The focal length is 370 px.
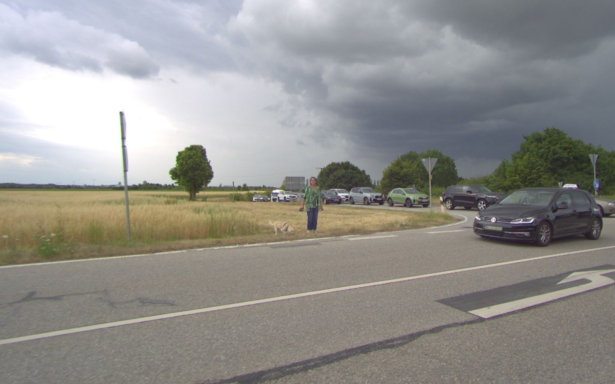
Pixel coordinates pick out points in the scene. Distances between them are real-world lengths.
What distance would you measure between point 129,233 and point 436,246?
730 centimetres

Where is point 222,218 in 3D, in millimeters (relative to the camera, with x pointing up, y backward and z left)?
(-791, -11780, 2626)

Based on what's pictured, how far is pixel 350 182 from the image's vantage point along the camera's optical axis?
69.9 metres

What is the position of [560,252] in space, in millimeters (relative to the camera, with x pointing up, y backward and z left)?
(-1246, -7812, -5452)

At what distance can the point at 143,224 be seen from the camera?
1041 cm

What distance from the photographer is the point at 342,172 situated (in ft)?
235

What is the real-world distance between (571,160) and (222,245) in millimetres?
54171

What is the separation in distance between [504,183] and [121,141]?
49.7 meters

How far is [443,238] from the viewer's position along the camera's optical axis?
9584mm

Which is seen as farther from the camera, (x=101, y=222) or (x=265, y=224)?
(x=265, y=224)

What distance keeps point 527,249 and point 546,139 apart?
50.1m

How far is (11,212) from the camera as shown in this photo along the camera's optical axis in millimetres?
9466

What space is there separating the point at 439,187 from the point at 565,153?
16.5 m

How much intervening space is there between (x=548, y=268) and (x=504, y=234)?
4.07 m

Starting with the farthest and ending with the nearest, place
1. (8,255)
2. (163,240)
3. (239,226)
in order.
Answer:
1. (239,226)
2. (163,240)
3. (8,255)

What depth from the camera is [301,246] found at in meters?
8.37

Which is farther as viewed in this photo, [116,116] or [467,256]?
[116,116]

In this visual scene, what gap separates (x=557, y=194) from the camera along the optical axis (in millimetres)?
10278

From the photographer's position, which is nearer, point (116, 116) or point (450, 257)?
point (450, 257)

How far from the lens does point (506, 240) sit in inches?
369

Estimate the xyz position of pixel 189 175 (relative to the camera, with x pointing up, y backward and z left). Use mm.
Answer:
(2454, -57589, 17855)

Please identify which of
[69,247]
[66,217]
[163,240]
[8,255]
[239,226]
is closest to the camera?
[8,255]

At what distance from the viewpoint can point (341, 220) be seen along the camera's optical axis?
14.2 meters
